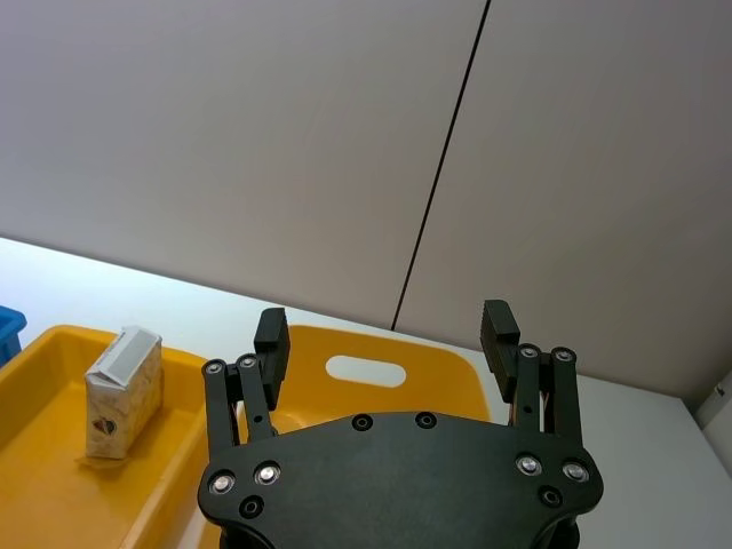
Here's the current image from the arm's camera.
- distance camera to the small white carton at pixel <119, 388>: 34 cm
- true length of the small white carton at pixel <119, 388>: 12 cm
